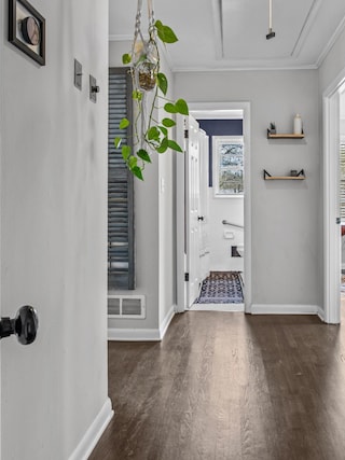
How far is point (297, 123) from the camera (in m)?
4.500
